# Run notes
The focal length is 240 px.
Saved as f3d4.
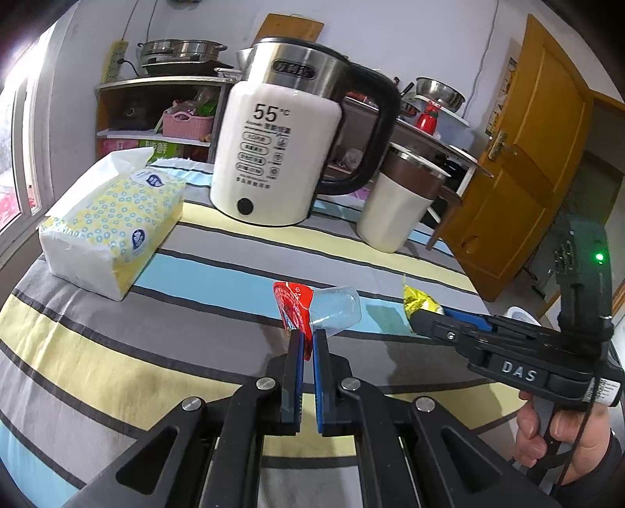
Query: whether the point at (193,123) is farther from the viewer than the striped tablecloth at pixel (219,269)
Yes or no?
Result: yes
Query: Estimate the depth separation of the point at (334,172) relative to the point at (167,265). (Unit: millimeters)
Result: 953 millimeters
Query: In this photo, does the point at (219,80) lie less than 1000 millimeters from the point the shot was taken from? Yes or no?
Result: yes
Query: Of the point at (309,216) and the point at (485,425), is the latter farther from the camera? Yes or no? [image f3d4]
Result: no
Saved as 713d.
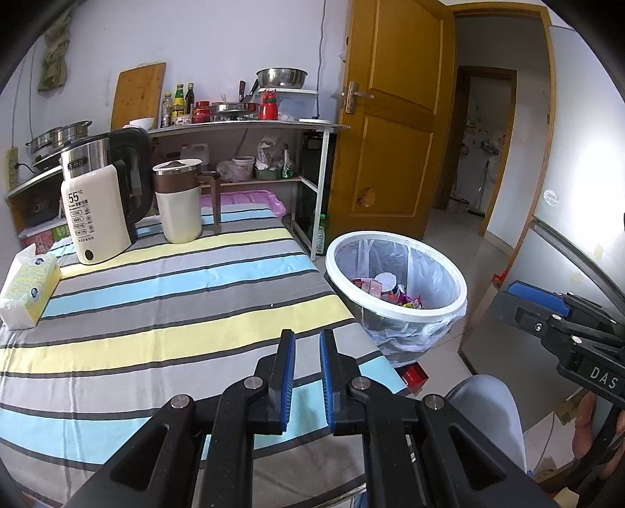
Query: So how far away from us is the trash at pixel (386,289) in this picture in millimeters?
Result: 445 millimeters
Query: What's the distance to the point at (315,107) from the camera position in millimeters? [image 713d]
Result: 1233 millimeters
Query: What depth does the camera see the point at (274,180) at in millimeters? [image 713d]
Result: 1250 millimeters
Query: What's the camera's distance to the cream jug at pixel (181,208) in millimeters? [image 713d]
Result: 342 millimeters
